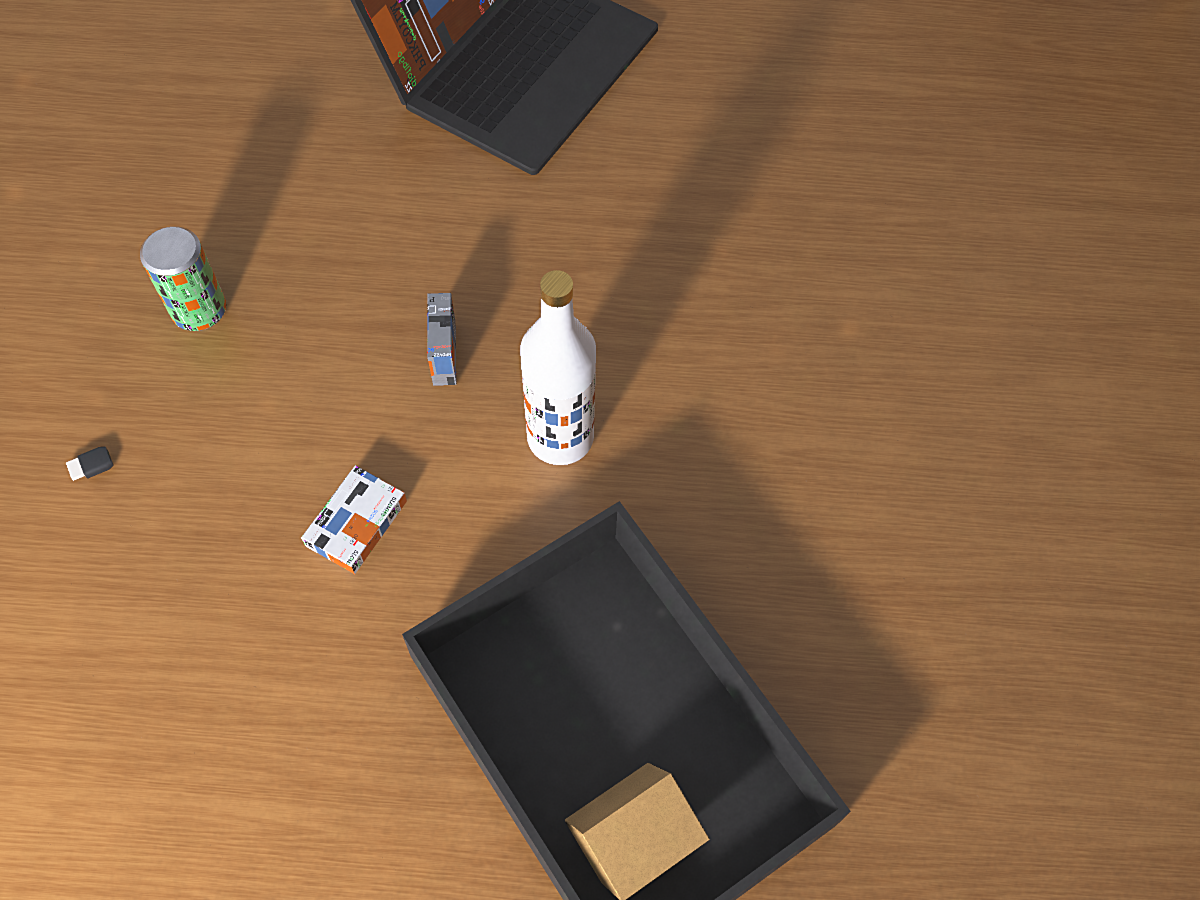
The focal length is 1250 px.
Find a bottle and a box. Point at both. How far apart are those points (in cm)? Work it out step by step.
Bottle: at (558, 377), depth ~ 122.9 cm
Box: at (637, 830), depth ~ 113.4 cm
Difference in the image plane ~ 42.4 cm
Depth difference = 122.9 - 113.4 = 9.5 cm
Total distance = sqrt(difference in the image plane**2 + depth difference**2) = sqrt(42.4**2 + 9.5**2) = 43.5 cm
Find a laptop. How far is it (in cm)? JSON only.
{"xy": [505, 65], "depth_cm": 164.8}
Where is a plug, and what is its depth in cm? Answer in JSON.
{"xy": [90, 463], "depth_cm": 137.5}
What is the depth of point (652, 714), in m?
1.269
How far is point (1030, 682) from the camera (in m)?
1.294
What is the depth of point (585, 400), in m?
1.291
